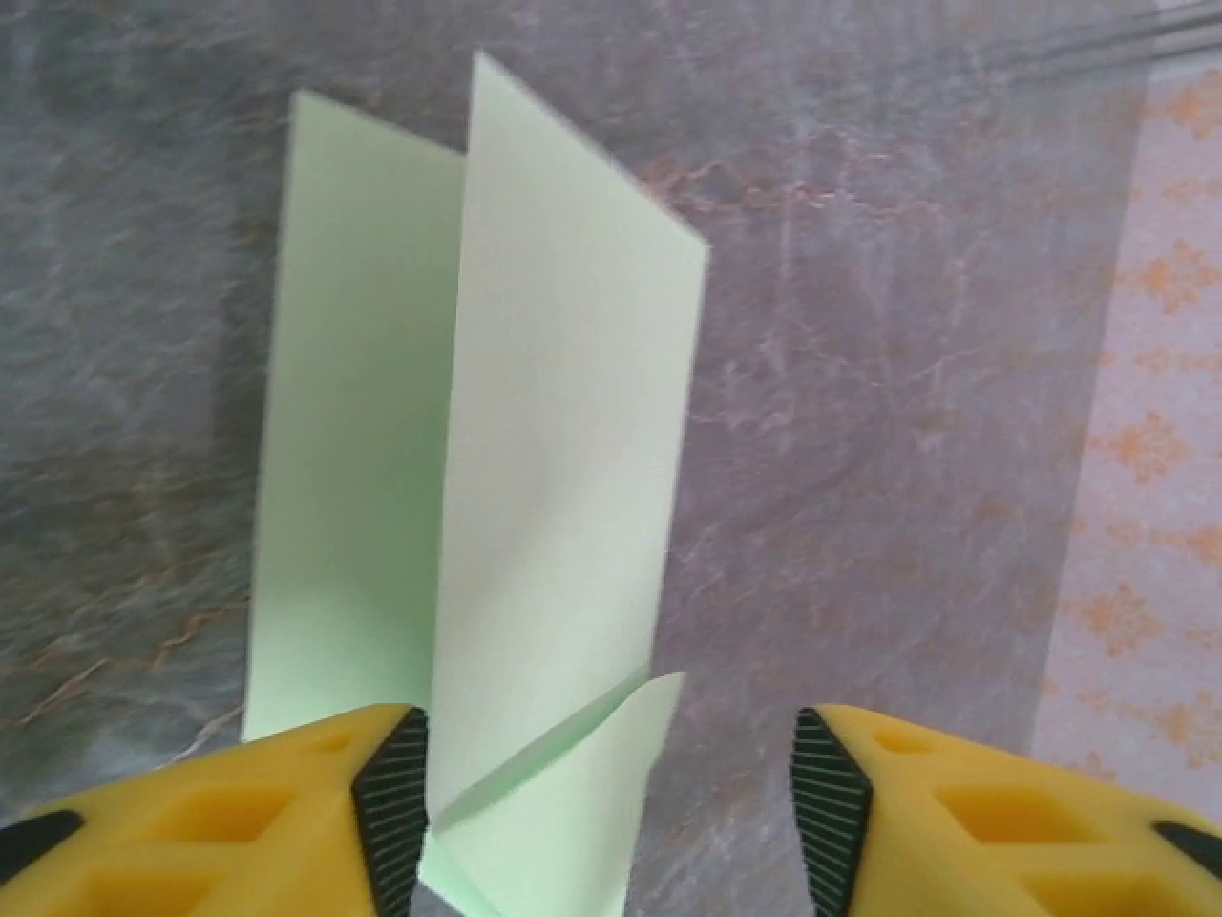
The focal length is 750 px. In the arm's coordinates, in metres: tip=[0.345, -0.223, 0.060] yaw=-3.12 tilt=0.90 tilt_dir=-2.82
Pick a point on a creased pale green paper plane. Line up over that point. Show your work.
Creased pale green paper plane: pixel (489, 306)
Where the gripper would land: (384, 631)
Error right in the picture ≈ 0.022 m
Error up in the picture ≈ 0.053 m
Picture right, in the arm's axes = (cos(yaw), sin(yaw)) = (cos(-3.12), sin(-3.12)) = (-1.000, -0.022)
Picture up, in the arm's axes = (-sin(yaw), cos(yaw)) = (0.022, -1.000)
Move = error right * picture right + error up * picture up = 0.022 * (-1.000, -0.022) + 0.053 * (0.022, -1.000) = (-0.021, -0.053) m
Goal = tip + move = (0.345, -0.223) + (-0.021, -0.053) = (0.324, -0.276) m
Length of the move = sqrt((-0.021)^2 + (-0.053)^2) = 0.057 m
Lined up to begin with (within 0.02 m)? 0.057 >= 0.02, so no
